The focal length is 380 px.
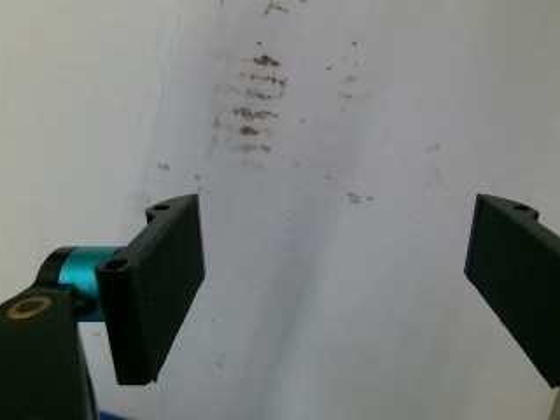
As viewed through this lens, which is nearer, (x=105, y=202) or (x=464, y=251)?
(x=464, y=251)

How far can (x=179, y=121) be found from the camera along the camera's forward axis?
251 millimetres

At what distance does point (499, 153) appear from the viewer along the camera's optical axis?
22.9cm

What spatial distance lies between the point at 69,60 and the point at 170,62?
0.068m

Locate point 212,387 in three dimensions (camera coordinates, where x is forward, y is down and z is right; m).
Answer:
(0.262, 0.121, -0.046)

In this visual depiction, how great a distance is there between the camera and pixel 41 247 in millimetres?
267

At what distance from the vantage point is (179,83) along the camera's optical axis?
0.816 ft

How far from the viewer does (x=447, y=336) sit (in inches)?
9.57

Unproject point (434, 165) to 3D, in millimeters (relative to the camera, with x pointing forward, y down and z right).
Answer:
(234, -28, 98)

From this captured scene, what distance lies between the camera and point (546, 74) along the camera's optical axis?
0.729ft

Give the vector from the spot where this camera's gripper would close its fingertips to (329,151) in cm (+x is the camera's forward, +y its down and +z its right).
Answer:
(12.8, -4.5, 1.5)

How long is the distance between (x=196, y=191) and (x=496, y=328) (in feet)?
0.709

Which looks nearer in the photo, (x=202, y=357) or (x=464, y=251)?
(x=464, y=251)

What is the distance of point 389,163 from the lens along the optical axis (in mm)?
237

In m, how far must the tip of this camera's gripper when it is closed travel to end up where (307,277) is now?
0.142

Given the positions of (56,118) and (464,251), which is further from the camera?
(56,118)

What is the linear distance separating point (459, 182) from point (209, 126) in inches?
6.45

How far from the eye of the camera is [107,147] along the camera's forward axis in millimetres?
257

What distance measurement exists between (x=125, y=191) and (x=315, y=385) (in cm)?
18.2

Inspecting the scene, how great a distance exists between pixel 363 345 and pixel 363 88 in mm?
167

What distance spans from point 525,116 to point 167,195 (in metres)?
0.234

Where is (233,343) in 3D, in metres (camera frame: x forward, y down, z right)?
(0.258, 0.090, -0.031)

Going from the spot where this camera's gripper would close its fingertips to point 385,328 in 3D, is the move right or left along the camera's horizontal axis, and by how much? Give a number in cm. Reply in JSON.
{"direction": "right", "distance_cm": 5.3}

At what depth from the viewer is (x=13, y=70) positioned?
260 mm

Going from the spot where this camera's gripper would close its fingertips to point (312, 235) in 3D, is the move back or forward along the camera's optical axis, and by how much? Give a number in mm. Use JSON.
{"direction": "forward", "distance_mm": 134}
